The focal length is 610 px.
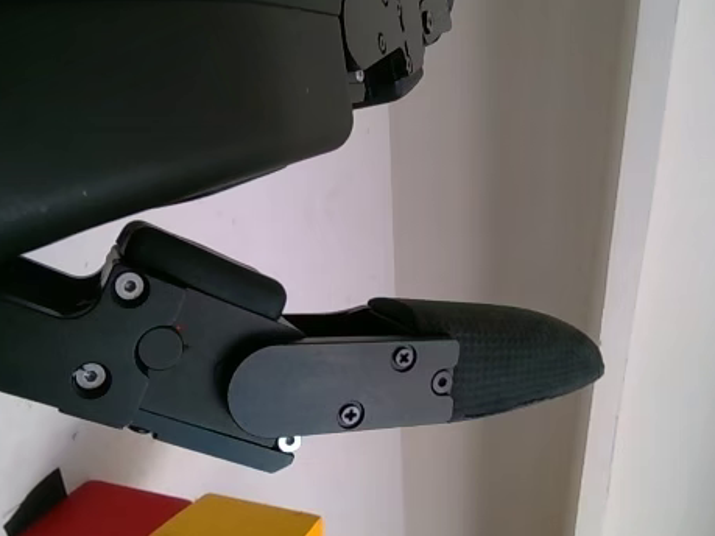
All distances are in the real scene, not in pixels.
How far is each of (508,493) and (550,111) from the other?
1.370 ft

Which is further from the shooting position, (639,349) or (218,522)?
(639,349)

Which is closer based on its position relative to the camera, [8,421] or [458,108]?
[8,421]

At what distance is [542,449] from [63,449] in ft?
1.797

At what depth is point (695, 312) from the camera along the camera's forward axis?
1.960ft

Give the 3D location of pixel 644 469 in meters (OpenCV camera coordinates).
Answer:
(0.308, 0.218, 0.685)

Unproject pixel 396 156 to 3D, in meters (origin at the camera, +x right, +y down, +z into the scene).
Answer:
(0.034, -0.100, 0.560)

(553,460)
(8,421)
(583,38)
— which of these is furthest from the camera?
(553,460)

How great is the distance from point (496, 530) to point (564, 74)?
50.8cm

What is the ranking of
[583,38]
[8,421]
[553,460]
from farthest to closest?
[553,460]
[583,38]
[8,421]

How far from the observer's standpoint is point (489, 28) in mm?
504

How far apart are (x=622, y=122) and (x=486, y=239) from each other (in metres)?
0.145

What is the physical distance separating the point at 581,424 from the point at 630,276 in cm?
17.0

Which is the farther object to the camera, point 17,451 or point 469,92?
point 469,92

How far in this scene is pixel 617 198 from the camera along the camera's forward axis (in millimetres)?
521

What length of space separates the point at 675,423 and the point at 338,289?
41.1 centimetres

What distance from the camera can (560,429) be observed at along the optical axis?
64.0 centimetres

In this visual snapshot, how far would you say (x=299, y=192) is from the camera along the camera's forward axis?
0.389 m

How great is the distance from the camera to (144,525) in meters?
0.204

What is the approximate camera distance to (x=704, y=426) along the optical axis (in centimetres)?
65.0

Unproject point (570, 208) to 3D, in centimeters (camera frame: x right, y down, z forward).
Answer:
(18.3, -5.2, 54.6)

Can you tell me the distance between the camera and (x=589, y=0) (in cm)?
47.9

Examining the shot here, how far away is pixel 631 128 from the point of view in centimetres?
49.8
